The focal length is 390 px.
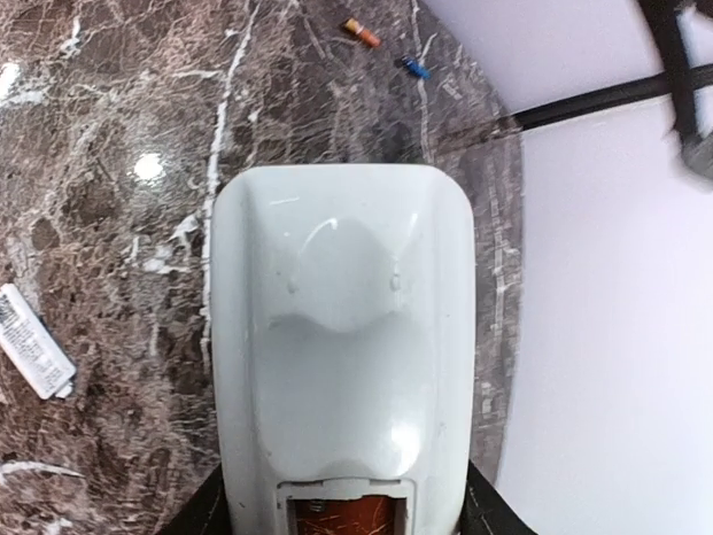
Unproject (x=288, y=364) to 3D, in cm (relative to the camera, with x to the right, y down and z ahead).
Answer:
(-1.1, 1.6, 6.1)

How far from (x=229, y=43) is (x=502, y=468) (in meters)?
0.623

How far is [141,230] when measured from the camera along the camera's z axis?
0.639 feet

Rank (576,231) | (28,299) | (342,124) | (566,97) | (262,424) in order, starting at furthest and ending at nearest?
(566,97) → (576,231) → (342,124) → (28,299) → (262,424)

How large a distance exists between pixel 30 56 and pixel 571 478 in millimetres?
704

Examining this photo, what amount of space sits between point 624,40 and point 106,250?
75.5 centimetres

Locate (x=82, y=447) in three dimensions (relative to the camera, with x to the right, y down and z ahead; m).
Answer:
(-0.141, 0.093, 0.154)

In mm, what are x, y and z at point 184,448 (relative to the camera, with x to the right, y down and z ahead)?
(-99, 105, 197)

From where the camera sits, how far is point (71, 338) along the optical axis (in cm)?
16.0

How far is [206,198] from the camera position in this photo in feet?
0.741

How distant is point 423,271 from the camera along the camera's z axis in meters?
0.067

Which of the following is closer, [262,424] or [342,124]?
[262,424]

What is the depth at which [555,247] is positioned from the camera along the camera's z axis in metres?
0.598

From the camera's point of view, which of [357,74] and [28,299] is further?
[357,74]

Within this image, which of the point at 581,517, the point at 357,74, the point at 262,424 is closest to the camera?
the point at 262,424

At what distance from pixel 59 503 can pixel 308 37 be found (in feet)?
1.245

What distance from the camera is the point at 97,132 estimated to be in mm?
177

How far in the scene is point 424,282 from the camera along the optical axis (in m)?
0.066

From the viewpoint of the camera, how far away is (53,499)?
135mm

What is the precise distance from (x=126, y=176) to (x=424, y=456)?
0.207 m

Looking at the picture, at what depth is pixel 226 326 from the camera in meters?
0.063

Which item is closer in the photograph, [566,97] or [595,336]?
[595,336]

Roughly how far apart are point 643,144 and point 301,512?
0.738 meters
